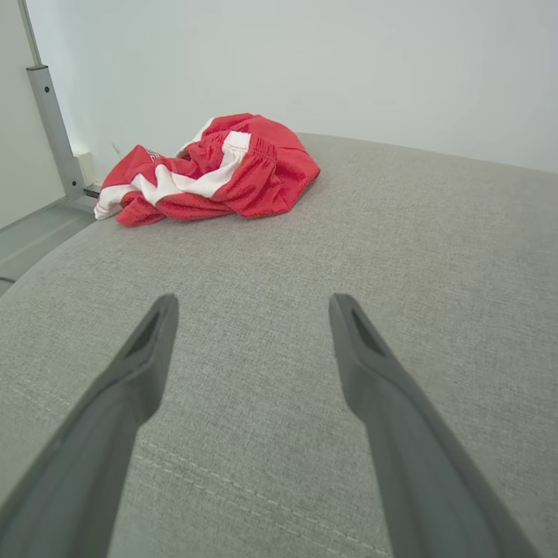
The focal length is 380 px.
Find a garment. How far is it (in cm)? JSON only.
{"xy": [218, 170], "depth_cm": 30.6}
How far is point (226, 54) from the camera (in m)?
0.70
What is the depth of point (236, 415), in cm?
20.5
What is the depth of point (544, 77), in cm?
51.9
